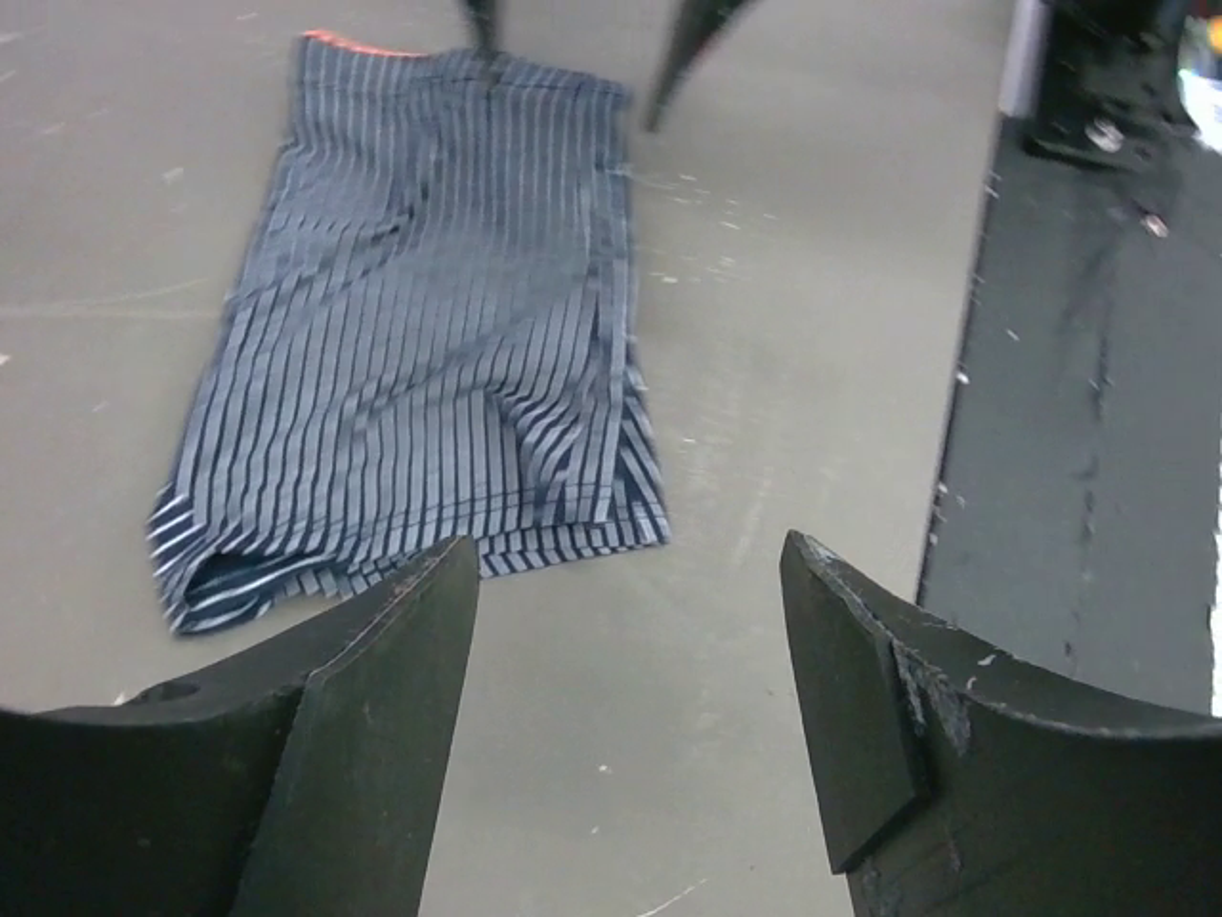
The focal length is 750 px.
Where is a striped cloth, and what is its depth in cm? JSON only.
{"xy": [422, 381], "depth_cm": 32.1}
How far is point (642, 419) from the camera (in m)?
0.319
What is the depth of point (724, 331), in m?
0.333
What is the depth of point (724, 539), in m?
0.305
